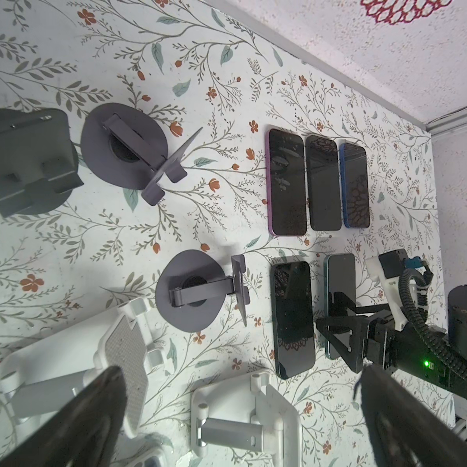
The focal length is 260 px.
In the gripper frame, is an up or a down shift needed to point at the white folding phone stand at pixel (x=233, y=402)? down
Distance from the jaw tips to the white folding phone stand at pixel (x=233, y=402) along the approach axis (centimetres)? 12.7cm
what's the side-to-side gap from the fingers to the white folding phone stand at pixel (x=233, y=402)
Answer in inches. left: 0.5in
